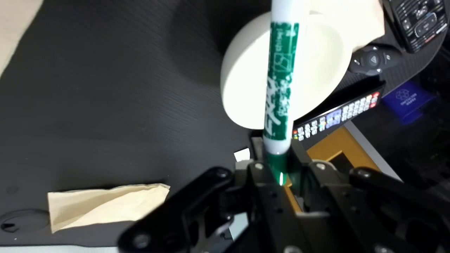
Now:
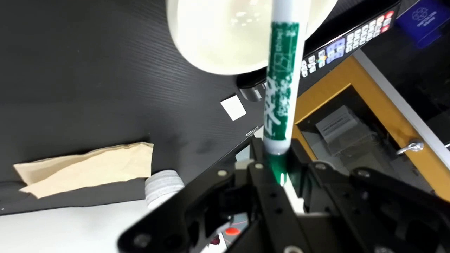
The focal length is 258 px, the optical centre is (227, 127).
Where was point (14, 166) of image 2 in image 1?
[48, 194]
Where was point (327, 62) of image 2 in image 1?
[326, 127]
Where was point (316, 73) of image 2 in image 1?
[316, 136]
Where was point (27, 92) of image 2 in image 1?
[88, 129]
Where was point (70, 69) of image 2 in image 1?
[127, 114]
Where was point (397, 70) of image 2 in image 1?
[385, 142]
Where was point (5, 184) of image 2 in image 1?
[28, 212]
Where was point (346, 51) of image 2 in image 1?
[341, 119]
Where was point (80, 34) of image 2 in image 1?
[144, 89]
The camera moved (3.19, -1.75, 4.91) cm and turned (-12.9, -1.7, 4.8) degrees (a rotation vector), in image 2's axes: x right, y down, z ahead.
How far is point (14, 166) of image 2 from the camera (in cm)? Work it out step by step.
Same point in image 1: (48, 194)
Lens distortion: small
Without the rotation = (48, 194) rotated by (12.9, 1.7, -4.8) degrees = (69, 147)
Shift in x = 69 − 14 = 55 px
Pixels from centre = 69 − 227 = -158 px
Depth = (focal length × move right − pixels from centre × move ahead) / shift = (258 × 3.19 − (-158) × 4.91) / 55 = (823.02 − (-775.78)) / 55 = 1598.8 / 55 = 29.1 cm
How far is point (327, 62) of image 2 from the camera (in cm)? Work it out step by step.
Same point in image 1: (326, 127)
Lens distortion: small
Without the rotation = (326, 127) rotated by (12.9, 1.7, -4.8) degrees = (335, 58)
Shift in x = 335 − 327 = 8 px, too small to triangulate
Depth ≈ 35.0 cm
